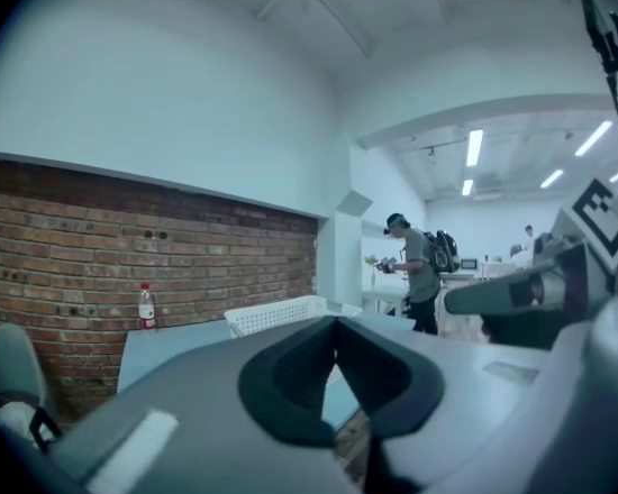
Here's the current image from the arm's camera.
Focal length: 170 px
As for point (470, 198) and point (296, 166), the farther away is point (470, 198).
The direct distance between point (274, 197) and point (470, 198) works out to 6.132 metres.
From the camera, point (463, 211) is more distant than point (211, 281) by 3.147 metres.
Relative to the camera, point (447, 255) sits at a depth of 1.104 metres.
